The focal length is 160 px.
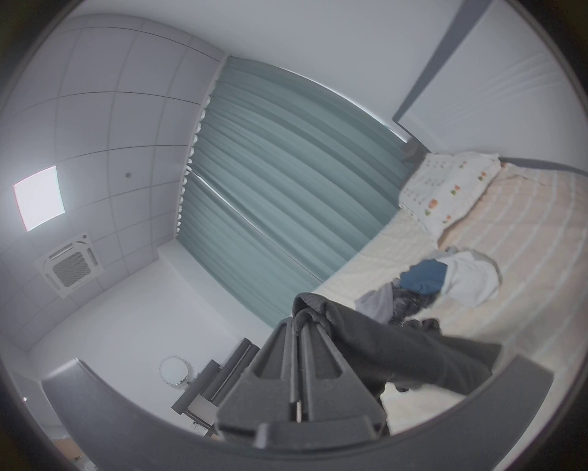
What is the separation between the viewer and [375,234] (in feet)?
4.87

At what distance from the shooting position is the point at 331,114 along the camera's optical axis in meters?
1.22

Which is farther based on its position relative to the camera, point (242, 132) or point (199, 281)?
point (199, 281)

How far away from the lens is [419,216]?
0.64 metres

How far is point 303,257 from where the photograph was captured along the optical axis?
1.90 meters

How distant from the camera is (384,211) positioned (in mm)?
1378

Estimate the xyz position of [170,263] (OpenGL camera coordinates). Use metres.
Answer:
(-2.349, -0.531, -2.540)

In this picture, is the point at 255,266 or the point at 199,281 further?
the point at 199,281

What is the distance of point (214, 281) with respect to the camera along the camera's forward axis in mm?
2817

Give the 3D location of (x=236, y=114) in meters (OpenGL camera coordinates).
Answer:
(-0.660, 1.406, -1.503)

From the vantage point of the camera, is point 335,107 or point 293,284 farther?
point 293,284

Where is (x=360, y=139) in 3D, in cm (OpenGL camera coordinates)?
(60.0, 86.5, -122.6)

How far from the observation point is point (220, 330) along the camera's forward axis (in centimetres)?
253.4

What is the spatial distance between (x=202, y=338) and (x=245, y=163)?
291.1 cm

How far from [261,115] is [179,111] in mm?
1067

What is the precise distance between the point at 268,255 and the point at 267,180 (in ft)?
3.19

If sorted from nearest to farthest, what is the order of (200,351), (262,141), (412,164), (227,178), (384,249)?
1. (384,249)
2. (412,164)
3. (262,141)
4. (227,178)
5. (200,351)

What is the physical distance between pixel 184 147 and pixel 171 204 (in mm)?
1026

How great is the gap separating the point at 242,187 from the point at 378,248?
162.5 centimetres

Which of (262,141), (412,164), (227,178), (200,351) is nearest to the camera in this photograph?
(412,164)

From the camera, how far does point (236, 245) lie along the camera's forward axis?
7.433ft

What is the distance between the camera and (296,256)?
1.94 metres

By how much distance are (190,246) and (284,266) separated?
206.2 cm
